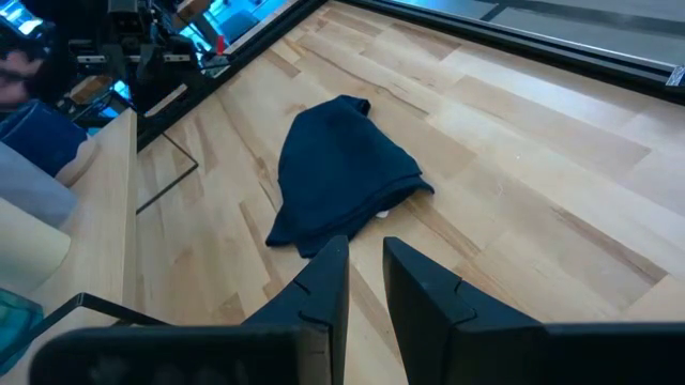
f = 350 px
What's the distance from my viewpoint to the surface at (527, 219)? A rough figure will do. About 31 cm
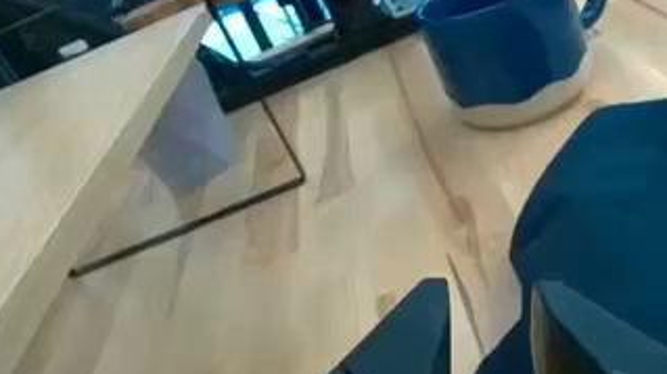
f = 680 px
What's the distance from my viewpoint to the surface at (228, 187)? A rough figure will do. About 60 cm
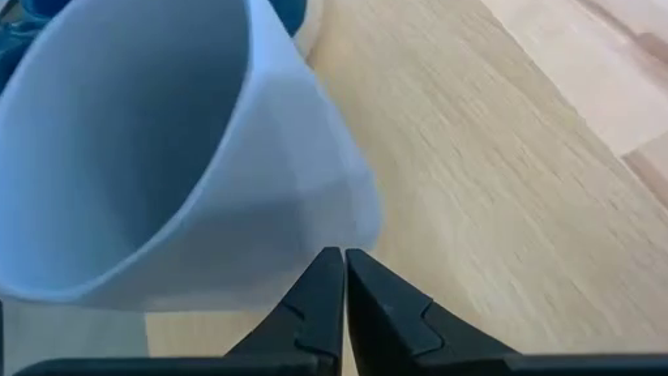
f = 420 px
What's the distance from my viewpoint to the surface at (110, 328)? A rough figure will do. About 144 cm
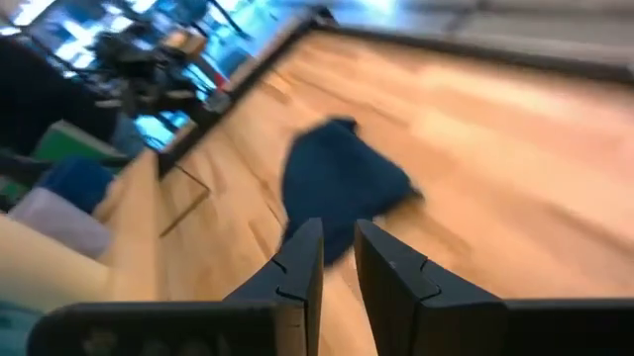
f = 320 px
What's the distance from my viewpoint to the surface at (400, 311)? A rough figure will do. About 7 cm
